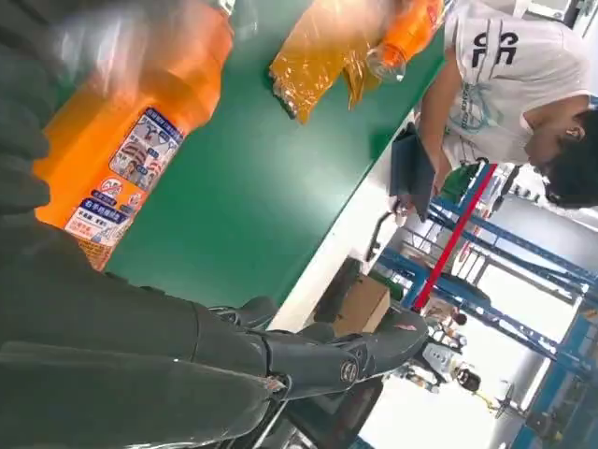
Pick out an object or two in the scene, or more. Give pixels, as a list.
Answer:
- seated person (527,94)

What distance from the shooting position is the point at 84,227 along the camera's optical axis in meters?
0.288

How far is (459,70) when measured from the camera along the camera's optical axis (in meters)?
0.889

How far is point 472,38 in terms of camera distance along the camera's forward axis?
0.845 meters

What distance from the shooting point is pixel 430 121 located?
0.937 meters

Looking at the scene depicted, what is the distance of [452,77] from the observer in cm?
89.7

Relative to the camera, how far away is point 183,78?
28.7 centimetres

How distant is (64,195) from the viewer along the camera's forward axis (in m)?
0.265

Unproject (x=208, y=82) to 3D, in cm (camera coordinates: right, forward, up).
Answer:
(-6.7, 30.7, 10.6)

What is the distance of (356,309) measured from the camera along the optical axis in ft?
3.540
